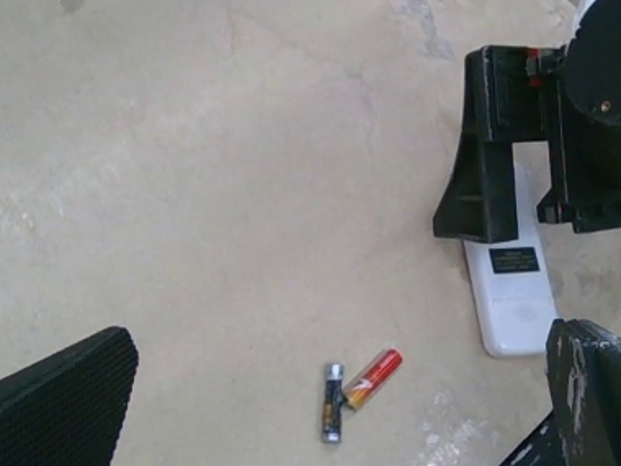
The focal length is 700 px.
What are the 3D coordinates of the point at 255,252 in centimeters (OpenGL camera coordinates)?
(-3.0, -1.1, -40.7)

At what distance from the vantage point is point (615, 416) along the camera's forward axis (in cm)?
10.6

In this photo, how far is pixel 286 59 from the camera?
0.46m

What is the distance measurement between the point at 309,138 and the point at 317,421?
0.566 feet

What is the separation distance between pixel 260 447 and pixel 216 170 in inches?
6.16

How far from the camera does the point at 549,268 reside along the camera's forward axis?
47.5cm

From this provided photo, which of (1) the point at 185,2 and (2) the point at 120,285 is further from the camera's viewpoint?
(1) the point at 185,2

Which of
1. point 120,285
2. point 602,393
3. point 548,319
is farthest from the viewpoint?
point 548,319

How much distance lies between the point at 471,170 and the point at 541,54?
2.82 inches

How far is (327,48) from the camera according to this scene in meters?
0.47

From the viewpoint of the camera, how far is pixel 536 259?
0.45 meters

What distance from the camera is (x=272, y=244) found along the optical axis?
412 millimetres

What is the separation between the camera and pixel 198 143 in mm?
418

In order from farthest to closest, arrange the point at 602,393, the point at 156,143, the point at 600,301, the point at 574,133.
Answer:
the point at 600,301
the point at 156,143
the point at 574,133
the point at 602,393

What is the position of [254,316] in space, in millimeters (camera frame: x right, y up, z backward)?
(-30, -46, -393)

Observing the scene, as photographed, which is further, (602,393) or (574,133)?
(574,133)

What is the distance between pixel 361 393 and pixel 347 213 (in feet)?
0.36

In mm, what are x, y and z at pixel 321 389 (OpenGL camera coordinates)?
(7, -87, -393)

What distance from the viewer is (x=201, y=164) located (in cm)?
41.4

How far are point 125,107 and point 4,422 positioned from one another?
333 mm

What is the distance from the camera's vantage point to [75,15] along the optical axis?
42.0 centimetres

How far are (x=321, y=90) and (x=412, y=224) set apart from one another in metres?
0.11

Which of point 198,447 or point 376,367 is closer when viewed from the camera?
point 198,447
